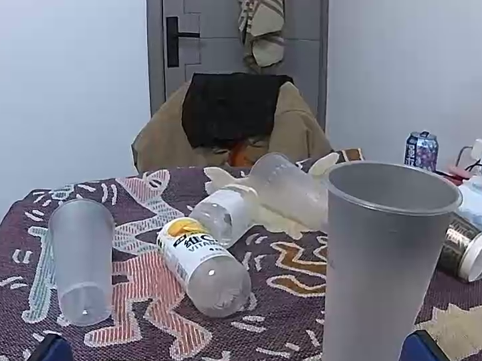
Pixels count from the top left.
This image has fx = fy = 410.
Sweeping the bottle near (x=202, y=261) closer to the tall grey frosted cup: fingers go on which side of the bottle near (x=202, y=261), right or left, in the camera view?
Left.
Which of the tall grey frosted cup or the bottle near (x=202, y=261) would a ball rolled straight from the camera at constant speed hit first, if aimed at each in turn?
The tall grey frosted cup.
If you traced a finger across the picture starting from its left side, would it hit the tall grey frosted cup after the bottle near (x=202, y=261)?
Yes.
If the bottle near (x=202, y=261) and the tall grey frosted cup swapped places, would the bottle near (x=202, y=261) look bigger to the camera afterward?
Yes.
